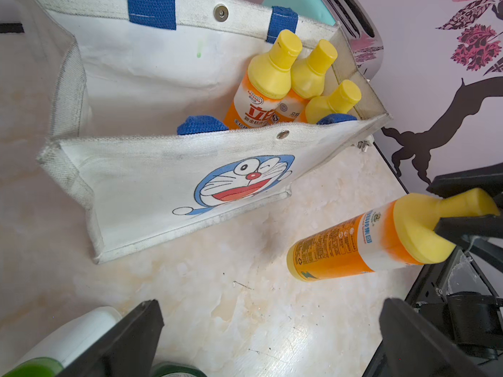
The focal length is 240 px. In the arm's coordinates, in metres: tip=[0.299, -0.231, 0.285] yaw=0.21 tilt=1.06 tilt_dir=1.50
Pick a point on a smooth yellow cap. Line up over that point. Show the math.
Smooth yellow cap: pixel (286, 49)
Where the gripper would land: (176, 323)
Error right in the image: about 0.036 m
Error up in the image: about 0.223 m
Image right, in the arm's axes = (cos(yaw), sin(yaw)) = (cos(0.21), sin(0.21)) = (0.978, 0.208)
Image up, in the arm's axes = (-sin(yaw), cos(yaw)) = (-0.208, 0.978)
Move = error right * image right + error up * image up = 0.036 * (0.978, 0.208) + 0.223 * (-0.208, 0.978) = (-0.011, 0.226) m
Goal = tip + move = (0.299, -0.231) + (-0.011, 0.226) = (0.288, -0.005) m
Length of the move = sqrt((-0.011)^2 + 0.226^2) = 0.226 m
Lined up already (within 0.02 m)? 0.226 >= 0.02, so no
